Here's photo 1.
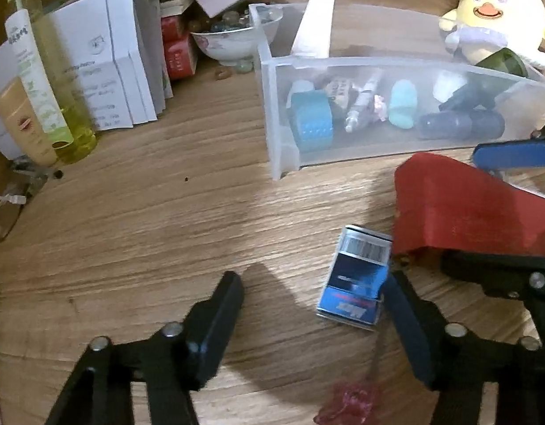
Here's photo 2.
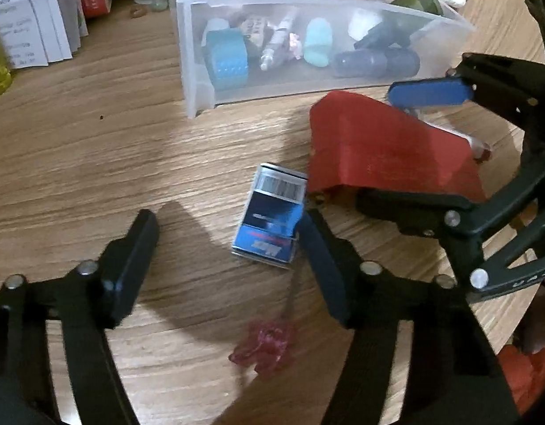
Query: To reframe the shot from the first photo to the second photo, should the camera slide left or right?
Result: Right
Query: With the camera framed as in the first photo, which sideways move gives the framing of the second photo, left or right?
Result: Right
